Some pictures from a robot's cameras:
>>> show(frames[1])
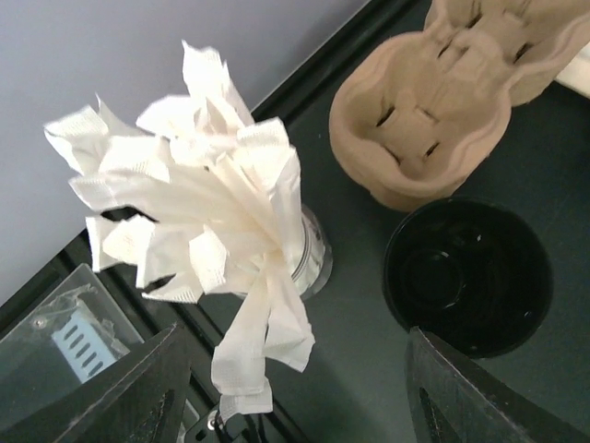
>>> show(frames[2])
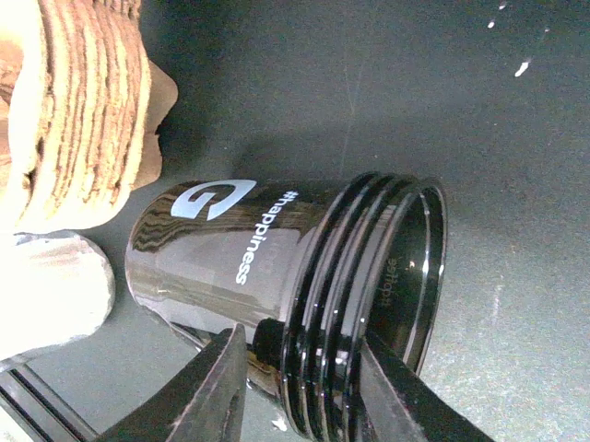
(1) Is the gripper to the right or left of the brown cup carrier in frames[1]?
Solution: left
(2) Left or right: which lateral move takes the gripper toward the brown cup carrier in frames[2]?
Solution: left
